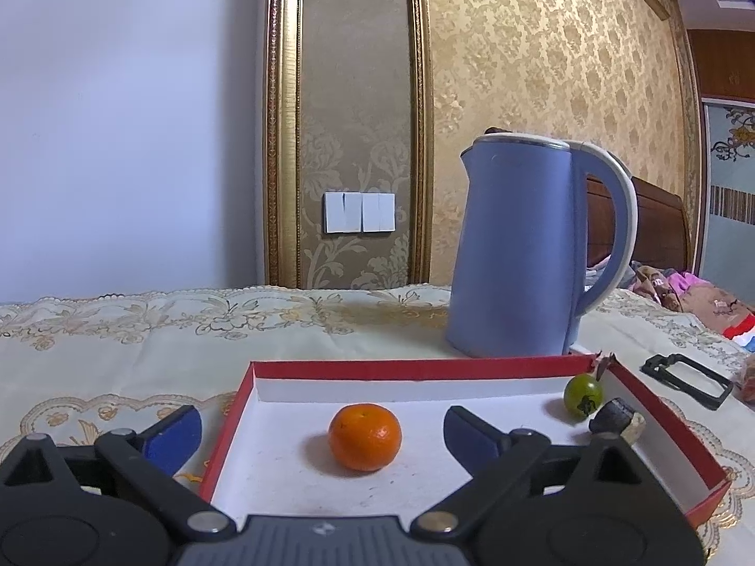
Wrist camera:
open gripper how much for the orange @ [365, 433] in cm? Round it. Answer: To fit around the orange @ [365, 433], the fingers should spread 4cm.
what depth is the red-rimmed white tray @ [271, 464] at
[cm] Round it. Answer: The camera depth at the red-rimmed white tray @ [271, 464] is 23cm.
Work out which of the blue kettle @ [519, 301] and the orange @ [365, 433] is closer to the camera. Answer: Between the blue kettle @ [519, 301] and the orange @ [365, 433], the one that comes first in depth is the orange.
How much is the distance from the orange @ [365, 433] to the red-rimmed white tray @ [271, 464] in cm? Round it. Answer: The direct distance between the orange @ [365, 433] and the red-rimmed white tray @ [271, 464] works out to 6cm.
